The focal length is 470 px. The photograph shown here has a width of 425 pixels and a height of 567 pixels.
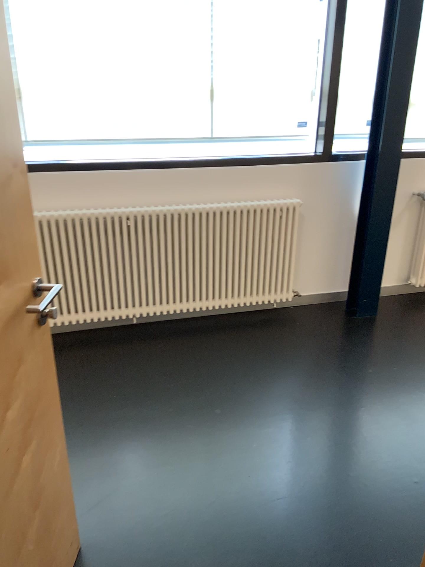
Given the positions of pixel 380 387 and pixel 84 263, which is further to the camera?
pixel 84 263

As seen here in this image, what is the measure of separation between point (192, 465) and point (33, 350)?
1.09 meters

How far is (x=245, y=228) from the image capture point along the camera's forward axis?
3.15 meters

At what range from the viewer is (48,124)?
285 centimetres

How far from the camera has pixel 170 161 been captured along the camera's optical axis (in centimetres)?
297

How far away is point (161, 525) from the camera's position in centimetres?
178

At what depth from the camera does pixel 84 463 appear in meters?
2.07

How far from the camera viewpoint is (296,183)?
10.6 ft

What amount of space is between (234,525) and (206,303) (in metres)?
1.69

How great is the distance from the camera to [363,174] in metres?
3.16

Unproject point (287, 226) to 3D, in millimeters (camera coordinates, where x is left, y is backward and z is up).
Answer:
(-521, -3232, 351)

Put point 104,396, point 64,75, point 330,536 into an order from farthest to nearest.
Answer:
point 64,75 → point 104,396 → point 330,536

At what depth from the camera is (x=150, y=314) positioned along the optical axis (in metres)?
3.23

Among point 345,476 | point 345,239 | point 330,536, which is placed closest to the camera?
point 330,536

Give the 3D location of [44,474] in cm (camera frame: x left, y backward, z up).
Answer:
(49, -138, -57)

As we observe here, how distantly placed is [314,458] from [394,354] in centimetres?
112

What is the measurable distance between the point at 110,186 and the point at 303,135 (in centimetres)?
134

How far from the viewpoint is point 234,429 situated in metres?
2.29

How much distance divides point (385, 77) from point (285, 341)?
1735mm

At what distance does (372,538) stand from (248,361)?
1272 millimetres

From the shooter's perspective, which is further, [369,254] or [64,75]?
[369,254]

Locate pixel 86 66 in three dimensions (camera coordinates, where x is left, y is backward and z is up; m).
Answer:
(0.74, -2.79, 1.24)

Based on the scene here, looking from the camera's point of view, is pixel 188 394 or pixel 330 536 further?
pixel 188 394
